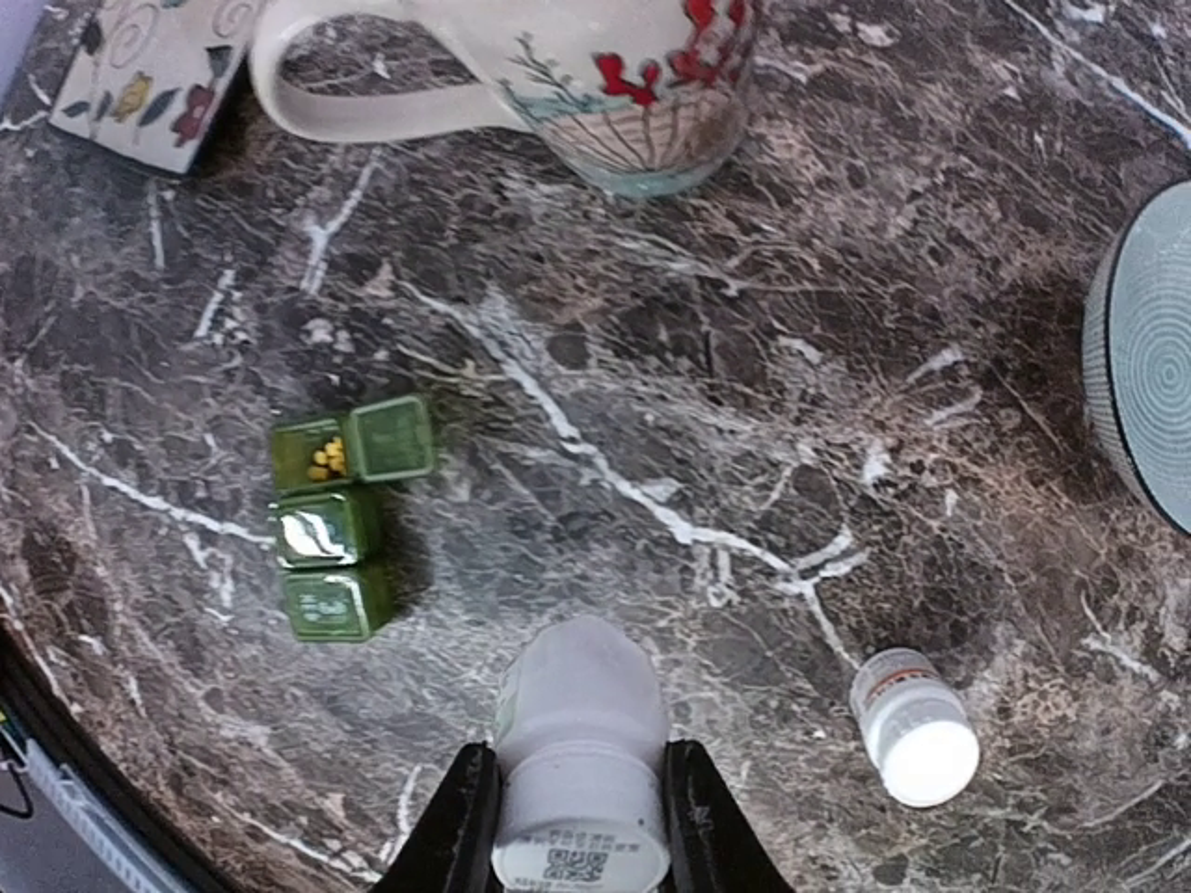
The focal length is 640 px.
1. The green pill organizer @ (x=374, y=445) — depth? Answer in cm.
roughly 22.3 centimeters
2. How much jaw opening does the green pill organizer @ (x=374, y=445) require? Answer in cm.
roughly 2.6 centimeters
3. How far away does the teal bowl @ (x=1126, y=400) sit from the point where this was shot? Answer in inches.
roughly 5.0 inches
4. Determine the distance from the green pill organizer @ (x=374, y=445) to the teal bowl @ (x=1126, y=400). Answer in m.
roughly 0.240 meters
